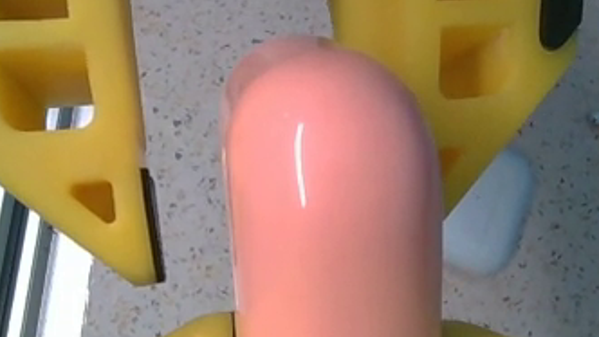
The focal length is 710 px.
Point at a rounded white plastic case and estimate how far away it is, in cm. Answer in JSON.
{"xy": [488, 211], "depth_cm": 31.0}
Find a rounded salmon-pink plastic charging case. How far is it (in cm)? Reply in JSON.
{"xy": [334, 256], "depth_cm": 6.3}
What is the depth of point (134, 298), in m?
0.31
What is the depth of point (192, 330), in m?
0.08
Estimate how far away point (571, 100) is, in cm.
35.6
